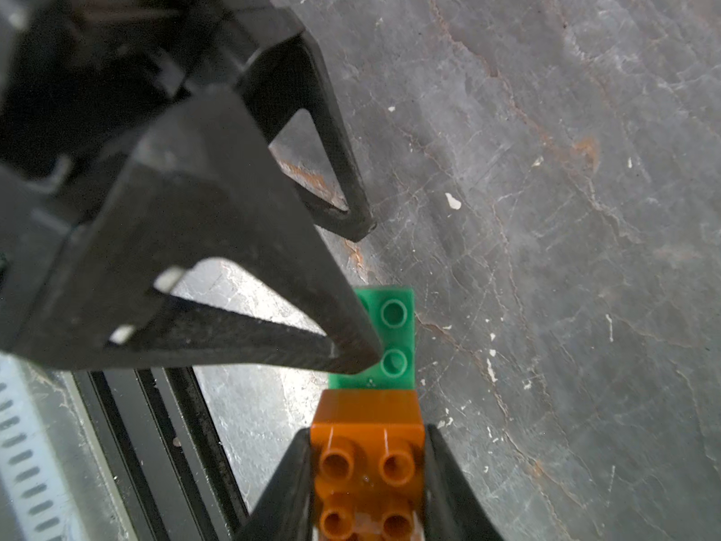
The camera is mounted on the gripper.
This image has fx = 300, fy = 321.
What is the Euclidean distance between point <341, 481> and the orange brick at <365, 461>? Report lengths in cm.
about 0.8 centimeters

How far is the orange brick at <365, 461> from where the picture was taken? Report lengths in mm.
about 83 millimeters

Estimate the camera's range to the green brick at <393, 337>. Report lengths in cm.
about 10.7 centimeters

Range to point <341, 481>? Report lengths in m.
about 0.080 meters

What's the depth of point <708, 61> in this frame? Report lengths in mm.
about 171 millimeters

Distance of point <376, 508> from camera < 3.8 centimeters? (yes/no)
no

